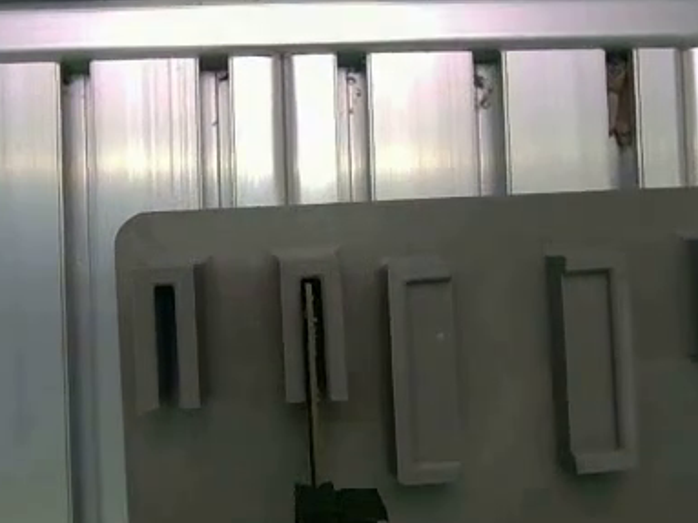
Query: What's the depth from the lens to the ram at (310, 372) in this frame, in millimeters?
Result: 186 mm, roughly.
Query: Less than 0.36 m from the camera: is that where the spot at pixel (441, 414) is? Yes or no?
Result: Yes.
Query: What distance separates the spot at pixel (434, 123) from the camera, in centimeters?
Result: Roughly 21.1 cm.
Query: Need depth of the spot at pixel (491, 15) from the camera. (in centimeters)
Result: 21.3 cm.
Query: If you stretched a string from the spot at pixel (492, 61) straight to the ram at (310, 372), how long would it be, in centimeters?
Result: It's about 10.7 cm.
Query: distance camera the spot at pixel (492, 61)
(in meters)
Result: It's about 0.217 m away.
